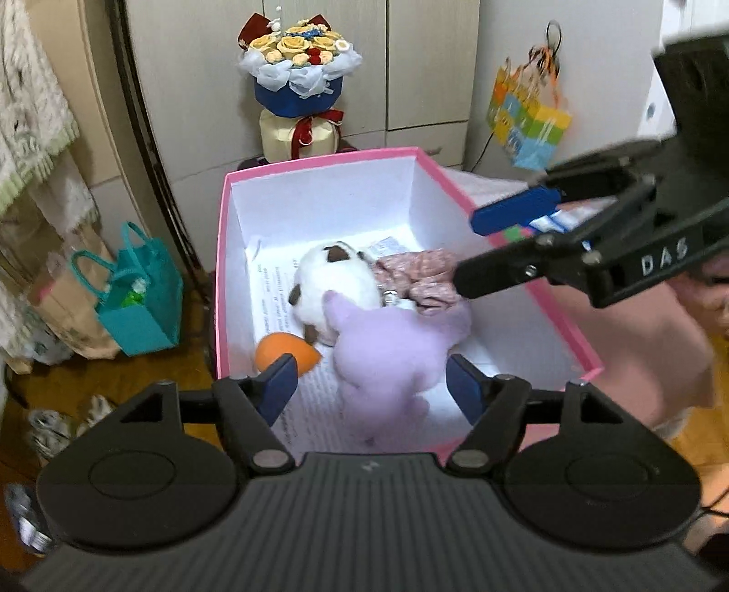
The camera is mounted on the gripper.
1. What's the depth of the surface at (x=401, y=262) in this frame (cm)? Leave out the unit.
31.1
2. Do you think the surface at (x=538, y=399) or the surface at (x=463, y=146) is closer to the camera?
surface at (x=538, y=399)
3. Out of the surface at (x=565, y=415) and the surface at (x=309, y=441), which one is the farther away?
surface at (x=309, y=441)
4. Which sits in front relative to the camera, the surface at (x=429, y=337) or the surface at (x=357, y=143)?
surface at (x=429, y=337)
